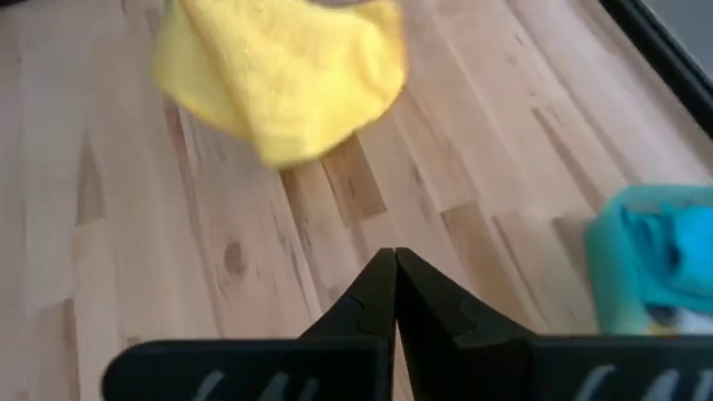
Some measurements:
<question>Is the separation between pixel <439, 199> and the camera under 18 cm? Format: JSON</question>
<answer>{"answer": false}</answer>
